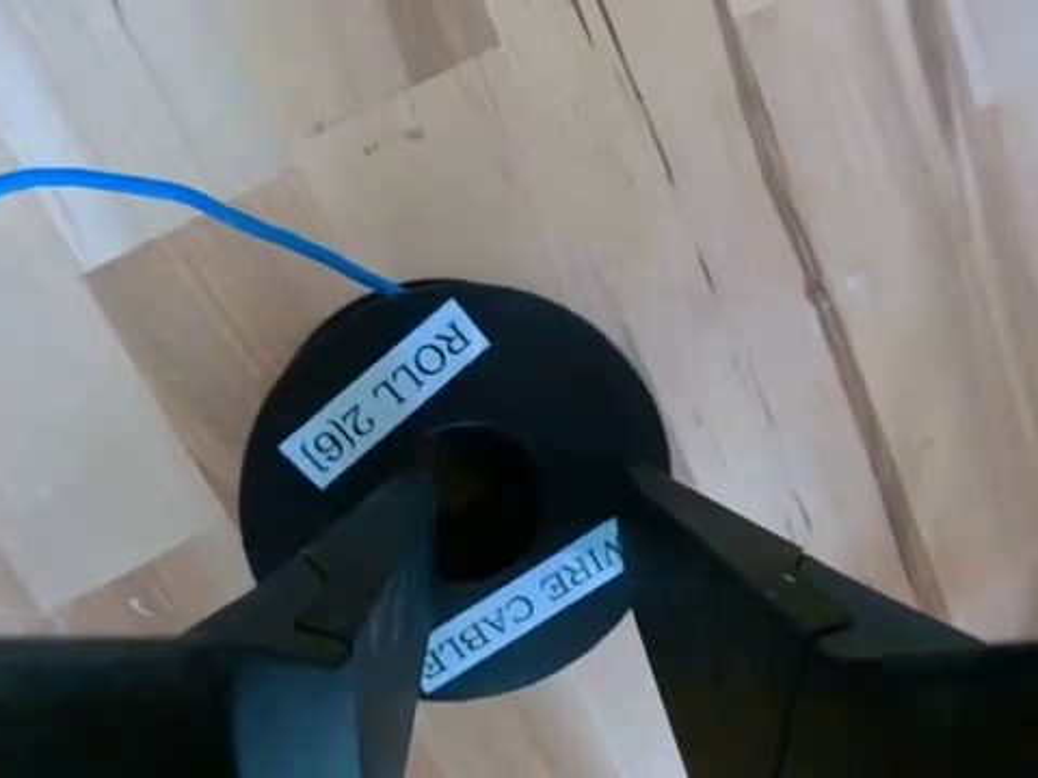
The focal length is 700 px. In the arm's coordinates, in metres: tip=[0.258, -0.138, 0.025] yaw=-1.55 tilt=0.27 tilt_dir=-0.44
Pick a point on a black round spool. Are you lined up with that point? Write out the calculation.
Black round spool: at (546, 398)
Where the gripper would land: (528, 495)
Gap right in the picture ≈ 0.002 m
Gap up in the picture ≈ 0.015 m
Picture right, in the arm's axes = (cos(yaw), sin(yaw)) = (cos(-1.55), sin(-1.55)) = (0.021, -1.000)
Picture up, in the arm's axes = (-sin(yaw), cos(yaw)) = (1.000, 0.021)
Move = gap right × picture right + gap up × picture up = 0.002 × (0.021, -1.000) + 0.015 × (1.000, 0.021) = (0.015, -0.002) m
Target = tip + move = (0.258, -0.138) + (0.015, -0.002) = (0.273, -0.140) m
Length of the move = √(0.015² + (-0.002)²) = 0.015 m
Lined up (within 0.02 m)? 0.015 < 0.02, so yes
